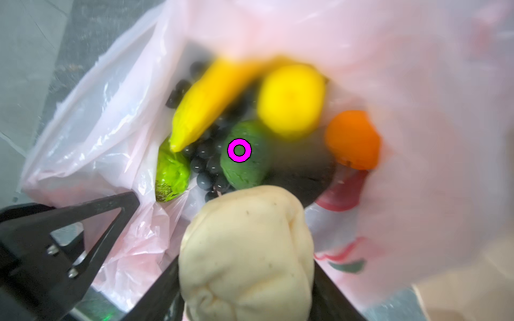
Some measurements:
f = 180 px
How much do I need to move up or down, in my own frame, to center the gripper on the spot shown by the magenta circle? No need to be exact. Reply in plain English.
In the wrist view, the vertical jog that puts the tool tip in line with the spot shown by the magenta circle is 0.02 m up.
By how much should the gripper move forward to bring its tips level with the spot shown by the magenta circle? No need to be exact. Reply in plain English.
The approach depth from the fingertips to the spot shown by the magenta circle is about 0.09 m.
